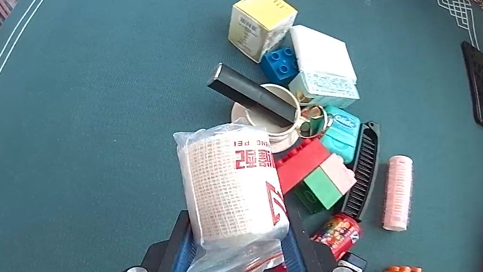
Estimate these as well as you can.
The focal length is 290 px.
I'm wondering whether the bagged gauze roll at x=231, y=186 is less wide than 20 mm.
no
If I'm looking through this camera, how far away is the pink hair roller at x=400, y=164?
244 mm
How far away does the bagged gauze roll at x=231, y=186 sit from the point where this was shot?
101 mm
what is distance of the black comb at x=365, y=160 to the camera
250 mm
